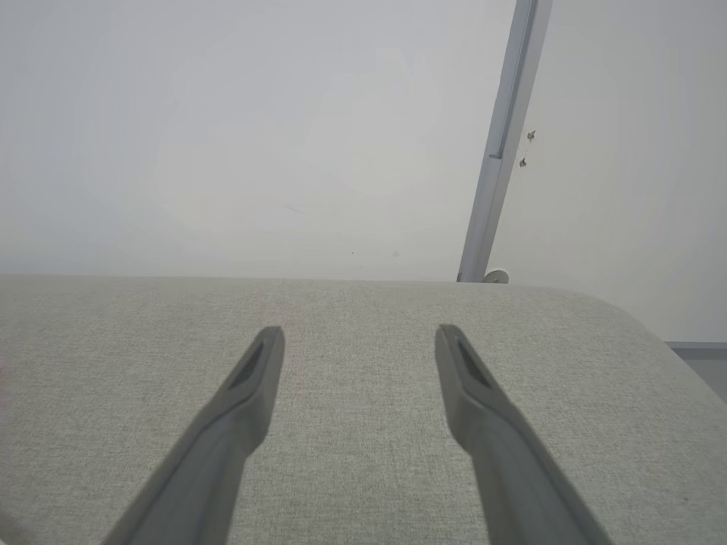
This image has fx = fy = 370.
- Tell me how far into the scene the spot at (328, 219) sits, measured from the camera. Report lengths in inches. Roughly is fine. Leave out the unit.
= 21
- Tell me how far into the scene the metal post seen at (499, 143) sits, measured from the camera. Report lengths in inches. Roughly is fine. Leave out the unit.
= 22
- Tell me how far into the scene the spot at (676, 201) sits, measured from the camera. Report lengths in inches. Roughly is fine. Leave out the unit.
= 25
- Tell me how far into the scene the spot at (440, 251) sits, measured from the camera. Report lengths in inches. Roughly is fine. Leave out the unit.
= 23
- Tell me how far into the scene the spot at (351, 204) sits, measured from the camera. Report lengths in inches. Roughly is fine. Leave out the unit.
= 21
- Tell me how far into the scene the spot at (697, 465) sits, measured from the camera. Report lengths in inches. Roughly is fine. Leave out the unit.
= 9
